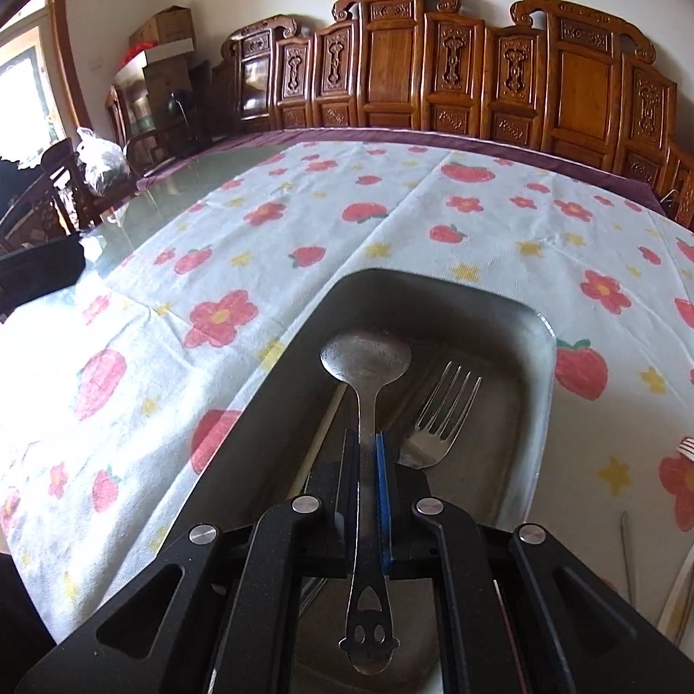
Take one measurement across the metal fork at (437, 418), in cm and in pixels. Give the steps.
Actual size ≈ 2.5 cm
Opposite edges: (422, 409), (459, 431)
Size in pixels = √((459 - 422)² + (431 - 409)²) = 43 px
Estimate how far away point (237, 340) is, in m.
0.23
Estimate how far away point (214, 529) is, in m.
0.07
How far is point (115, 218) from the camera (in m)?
0.51
